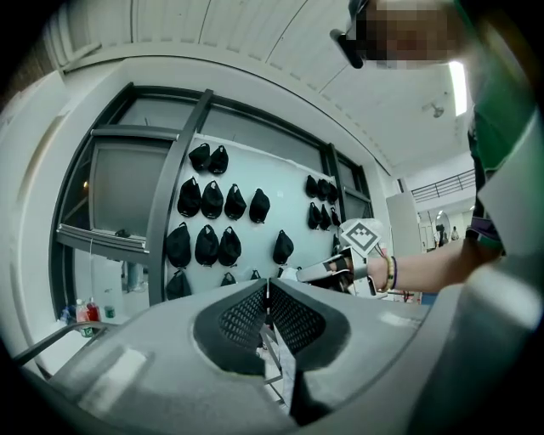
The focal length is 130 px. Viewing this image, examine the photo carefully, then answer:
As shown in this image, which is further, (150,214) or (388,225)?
(388,225)

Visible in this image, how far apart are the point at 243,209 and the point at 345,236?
0.762 metres

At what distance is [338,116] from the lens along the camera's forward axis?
1.391m

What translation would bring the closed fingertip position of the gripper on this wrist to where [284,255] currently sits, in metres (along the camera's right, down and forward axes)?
(0.097, 0.256, 0.825)

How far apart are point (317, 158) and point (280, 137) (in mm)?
624

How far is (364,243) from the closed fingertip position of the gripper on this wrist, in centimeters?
20.4

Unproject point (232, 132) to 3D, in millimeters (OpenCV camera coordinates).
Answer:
(-385, -831, 1158)

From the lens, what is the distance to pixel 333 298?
0.238 feet

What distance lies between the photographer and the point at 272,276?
945mm

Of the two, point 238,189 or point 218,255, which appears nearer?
point 218,255

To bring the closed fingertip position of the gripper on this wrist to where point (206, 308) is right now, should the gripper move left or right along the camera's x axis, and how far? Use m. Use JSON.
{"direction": "left", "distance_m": 0.046}

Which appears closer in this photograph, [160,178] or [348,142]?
[160,178]

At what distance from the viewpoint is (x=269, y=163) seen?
1169mm

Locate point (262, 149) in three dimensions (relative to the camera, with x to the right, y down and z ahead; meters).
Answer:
(-0.086, -0.692, 1.276)

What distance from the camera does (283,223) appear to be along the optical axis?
43.14 inches

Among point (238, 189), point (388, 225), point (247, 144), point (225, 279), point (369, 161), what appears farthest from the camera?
point (369, 161)

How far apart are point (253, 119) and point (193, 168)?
3.172 feet

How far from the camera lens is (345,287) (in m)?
0.223

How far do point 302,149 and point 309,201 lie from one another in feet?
2.567

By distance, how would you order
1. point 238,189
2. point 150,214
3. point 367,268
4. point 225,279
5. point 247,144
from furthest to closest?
point 247,144 → point 238,189 → point 225,279 → point 150,214 → point 367,268

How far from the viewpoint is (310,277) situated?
23.3 centimetres

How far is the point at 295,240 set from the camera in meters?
1.113

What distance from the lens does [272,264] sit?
96.7cm

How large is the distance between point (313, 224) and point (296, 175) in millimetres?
536

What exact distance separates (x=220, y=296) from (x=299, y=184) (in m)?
1.309

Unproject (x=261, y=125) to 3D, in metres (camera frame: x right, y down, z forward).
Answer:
(-0.107, -1.066, 1.358)

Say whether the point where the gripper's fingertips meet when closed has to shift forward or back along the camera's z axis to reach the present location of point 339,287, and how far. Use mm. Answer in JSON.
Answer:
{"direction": "forward", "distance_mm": 125}
